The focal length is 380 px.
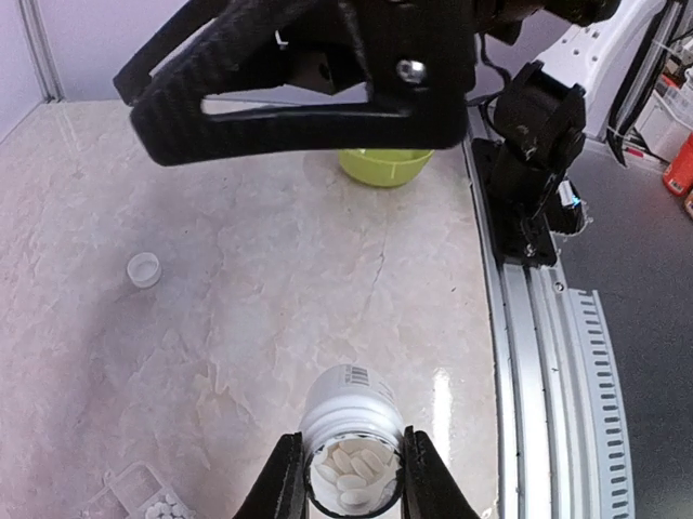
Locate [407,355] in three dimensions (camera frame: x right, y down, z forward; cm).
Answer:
(4.6, 7.3, 28.6)

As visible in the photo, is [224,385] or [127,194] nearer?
[224,385]

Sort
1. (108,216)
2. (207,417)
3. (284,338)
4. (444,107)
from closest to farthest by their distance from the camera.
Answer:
(444,107)
(207,417)
(284,338)
(108,216)

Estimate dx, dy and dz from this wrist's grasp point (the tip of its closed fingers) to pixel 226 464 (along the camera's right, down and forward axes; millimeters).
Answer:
(-82, 86, 128)

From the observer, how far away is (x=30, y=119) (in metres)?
0.454

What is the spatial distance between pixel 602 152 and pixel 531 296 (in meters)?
0.362

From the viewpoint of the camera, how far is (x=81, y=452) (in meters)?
0.207

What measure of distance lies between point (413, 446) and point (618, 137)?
656 millimetres

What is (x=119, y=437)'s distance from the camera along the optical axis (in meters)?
0.220

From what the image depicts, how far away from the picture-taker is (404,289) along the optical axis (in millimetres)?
323

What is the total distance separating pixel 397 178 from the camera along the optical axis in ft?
1.248

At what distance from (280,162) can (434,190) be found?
0.171 metres

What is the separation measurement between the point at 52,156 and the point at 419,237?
486 mm

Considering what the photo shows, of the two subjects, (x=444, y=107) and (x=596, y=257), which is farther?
(x=596, y=257)

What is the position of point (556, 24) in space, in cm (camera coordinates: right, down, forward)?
(29.4, -33.4, 41.3)

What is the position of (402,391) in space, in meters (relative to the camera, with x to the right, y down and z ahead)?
(0.040, 0.096, 0.267)

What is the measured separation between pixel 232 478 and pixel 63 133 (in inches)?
20.42

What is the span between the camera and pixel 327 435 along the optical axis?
3.22 inches

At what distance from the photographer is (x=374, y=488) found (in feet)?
0.245

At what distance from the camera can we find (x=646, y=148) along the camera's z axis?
552 millimetres

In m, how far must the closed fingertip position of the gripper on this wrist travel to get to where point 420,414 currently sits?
0.181

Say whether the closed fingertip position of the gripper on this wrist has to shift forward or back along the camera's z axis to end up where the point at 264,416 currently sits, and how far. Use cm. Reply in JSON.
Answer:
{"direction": "forward", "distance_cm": 15.2}

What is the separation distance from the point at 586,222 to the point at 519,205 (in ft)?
0.352

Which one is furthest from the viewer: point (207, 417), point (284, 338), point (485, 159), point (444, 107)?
point (485, 159)

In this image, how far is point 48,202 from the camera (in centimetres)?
34.7

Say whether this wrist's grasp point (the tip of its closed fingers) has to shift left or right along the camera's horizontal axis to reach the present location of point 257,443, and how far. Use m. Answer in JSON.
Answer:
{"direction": "left", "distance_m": 0.063}
